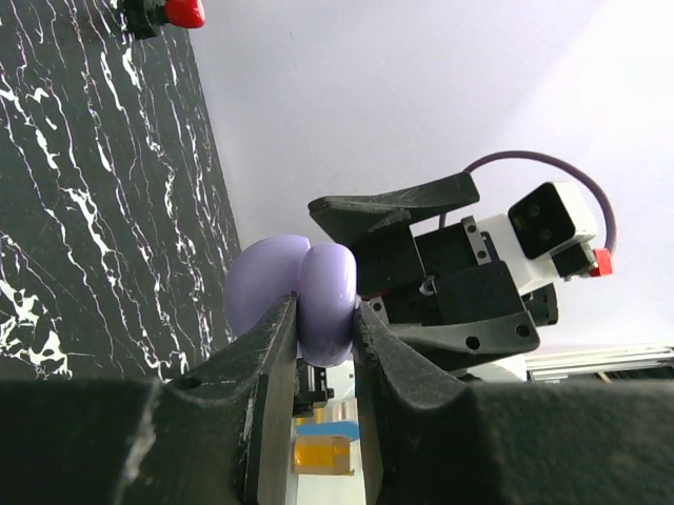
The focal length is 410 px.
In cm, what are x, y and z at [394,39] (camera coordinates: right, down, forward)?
(10.4, -34.5, 65.6)

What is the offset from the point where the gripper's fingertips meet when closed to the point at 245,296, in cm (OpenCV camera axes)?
(-2.9, -0.4, 0.3)

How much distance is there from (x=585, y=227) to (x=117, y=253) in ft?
1.206

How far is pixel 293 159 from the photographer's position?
744 mm

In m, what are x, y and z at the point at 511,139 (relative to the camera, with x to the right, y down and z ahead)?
(0.317, -0.202, 0.717)

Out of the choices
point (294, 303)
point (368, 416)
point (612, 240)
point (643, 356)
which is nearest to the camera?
point (368, 416)

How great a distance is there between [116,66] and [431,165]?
521 millimetres

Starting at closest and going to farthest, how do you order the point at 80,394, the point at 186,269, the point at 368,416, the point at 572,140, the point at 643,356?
the point at 80,394, the point at 368,416, the point at 186,269, the point at 572,140, the point at 643,356

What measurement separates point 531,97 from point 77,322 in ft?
2.366

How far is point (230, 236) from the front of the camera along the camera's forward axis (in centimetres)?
72.0

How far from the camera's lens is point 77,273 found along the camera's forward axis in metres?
0.313

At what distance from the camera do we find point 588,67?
26.07 inches

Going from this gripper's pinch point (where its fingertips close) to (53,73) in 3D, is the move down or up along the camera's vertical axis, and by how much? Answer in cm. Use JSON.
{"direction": "up", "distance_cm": 15.8}

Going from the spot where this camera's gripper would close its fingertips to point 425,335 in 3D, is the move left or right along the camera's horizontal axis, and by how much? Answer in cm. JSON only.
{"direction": "right", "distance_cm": 5.4}

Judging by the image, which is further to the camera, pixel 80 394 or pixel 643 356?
pixel 643 356

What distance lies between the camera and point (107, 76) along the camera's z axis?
388 mm

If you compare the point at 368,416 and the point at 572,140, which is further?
the point at 572,140

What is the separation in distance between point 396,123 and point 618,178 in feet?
1.376

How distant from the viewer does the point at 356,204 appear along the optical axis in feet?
0.789

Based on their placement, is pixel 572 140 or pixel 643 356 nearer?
pixel 572 140

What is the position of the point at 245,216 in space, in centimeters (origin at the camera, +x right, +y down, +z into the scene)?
(-15.9, -7.4, 78.9)

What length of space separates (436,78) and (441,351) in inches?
22.76

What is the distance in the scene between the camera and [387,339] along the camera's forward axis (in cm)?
10.4

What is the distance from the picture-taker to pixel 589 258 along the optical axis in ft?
0.831

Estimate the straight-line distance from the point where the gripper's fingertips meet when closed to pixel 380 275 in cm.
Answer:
14.3

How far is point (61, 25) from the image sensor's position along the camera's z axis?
12.94 inches

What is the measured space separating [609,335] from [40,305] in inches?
40.60
